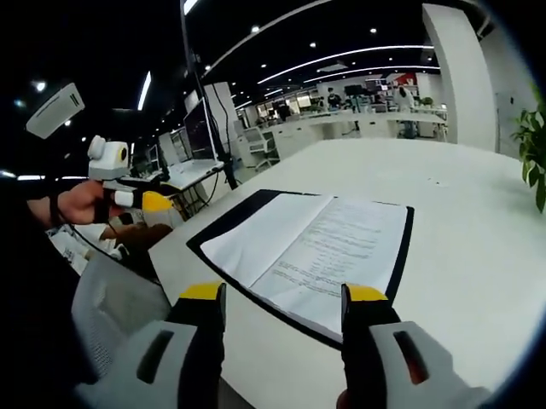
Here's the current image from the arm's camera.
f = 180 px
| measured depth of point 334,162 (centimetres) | 68.9 |
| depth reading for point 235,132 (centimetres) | 354.5 |
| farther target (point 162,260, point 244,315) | point 162,260 |
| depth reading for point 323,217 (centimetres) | 37.2 |
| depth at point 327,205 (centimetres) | 41.1 |
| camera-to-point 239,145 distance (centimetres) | 352.7 |
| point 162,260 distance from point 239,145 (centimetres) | 348.8 |
